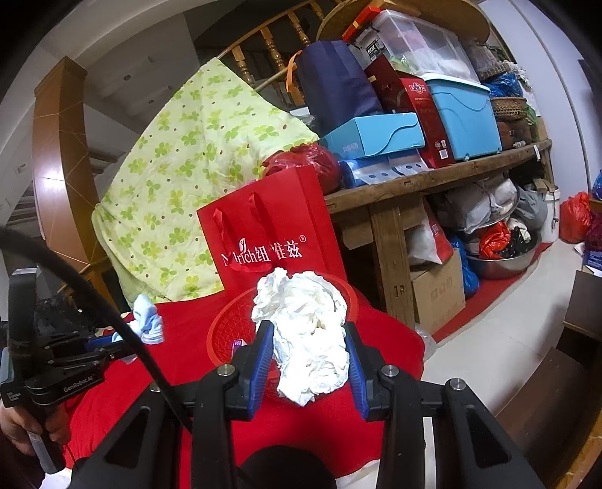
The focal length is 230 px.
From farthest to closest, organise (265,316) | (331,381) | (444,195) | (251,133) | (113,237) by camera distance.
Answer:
(113,237) > (444,195) > (251,133) > (265,316) > (331,381)

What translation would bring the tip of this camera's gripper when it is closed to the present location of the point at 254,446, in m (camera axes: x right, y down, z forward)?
(-0.080, 0.246, 0.143)

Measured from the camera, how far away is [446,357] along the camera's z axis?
2.353 feet

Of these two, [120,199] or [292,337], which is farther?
[120,199]

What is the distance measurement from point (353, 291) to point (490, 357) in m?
0.739

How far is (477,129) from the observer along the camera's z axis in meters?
0.600

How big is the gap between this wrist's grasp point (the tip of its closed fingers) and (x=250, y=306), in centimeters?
32.3

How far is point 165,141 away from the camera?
3.462 feet

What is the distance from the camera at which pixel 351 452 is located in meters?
0.260

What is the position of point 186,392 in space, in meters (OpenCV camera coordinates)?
(-0.044, 0.047, 0.068)

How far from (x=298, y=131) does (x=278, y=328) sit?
76.2cm

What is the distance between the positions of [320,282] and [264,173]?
0.537 meters

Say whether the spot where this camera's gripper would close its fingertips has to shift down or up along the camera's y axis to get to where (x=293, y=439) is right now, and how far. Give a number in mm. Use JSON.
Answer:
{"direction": "down", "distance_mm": 226}

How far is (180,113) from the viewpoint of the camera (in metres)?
1.035

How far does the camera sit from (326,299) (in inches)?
4.60

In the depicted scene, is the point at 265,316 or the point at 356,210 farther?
the point at 356,210

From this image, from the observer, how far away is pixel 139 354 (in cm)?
5.0

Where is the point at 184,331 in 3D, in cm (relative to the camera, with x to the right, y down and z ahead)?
(-41.9, 23.2, 70.3)

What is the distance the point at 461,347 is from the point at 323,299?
913 millimetres

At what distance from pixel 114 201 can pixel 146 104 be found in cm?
251.6

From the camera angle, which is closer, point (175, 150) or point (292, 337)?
point (292, 337)

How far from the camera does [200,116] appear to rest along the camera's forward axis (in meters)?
1.069

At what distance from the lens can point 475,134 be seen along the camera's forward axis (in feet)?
1.981

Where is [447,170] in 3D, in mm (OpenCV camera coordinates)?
(440, -292, 570)

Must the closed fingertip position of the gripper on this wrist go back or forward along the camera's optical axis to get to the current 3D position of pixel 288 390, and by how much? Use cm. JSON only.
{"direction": "back", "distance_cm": 3.6}

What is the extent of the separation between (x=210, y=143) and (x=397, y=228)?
3.022 ft

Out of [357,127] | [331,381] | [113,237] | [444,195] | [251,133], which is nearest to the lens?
[331,381]
